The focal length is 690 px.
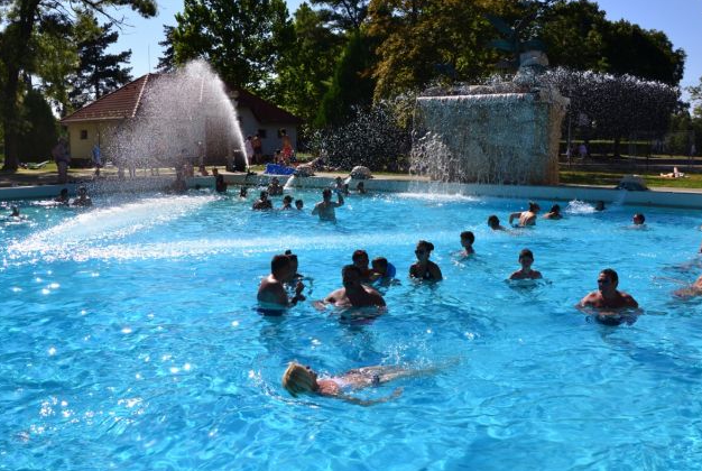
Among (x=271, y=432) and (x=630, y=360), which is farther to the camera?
(x=630, y=360)

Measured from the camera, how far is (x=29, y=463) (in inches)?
209

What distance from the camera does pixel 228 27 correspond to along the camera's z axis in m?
45.9

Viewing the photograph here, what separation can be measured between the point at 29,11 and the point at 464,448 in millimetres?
30908

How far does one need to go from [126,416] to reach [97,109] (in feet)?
122

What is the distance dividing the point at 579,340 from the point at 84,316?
645 centimetres

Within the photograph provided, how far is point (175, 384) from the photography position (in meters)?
6.91

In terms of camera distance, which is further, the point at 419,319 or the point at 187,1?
the point at 187,1

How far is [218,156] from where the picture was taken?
3832cm

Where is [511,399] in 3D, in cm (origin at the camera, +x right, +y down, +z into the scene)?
(153, 156, 661)

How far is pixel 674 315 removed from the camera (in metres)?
9.28

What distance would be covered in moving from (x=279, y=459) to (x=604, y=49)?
51.9 metres

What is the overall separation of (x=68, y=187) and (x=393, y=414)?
2208cm

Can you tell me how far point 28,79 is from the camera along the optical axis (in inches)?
1605

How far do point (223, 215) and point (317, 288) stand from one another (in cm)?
938

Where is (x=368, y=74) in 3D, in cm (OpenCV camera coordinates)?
(85, -788, 3350)

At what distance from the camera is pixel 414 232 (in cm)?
1644

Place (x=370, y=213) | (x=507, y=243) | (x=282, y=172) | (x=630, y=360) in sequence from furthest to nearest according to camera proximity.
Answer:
(x=282, y=172) > (x=370, y=213) > (x=507, y=243) > (x=630, y=360)

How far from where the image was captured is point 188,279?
11542 millimetres

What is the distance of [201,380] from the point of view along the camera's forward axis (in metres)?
7.00

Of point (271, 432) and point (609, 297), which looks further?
point (609, 297)

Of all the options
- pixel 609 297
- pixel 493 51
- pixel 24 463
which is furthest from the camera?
pixel 493 51

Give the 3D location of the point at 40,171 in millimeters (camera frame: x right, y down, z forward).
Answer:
(-15663, -3257, 34214)
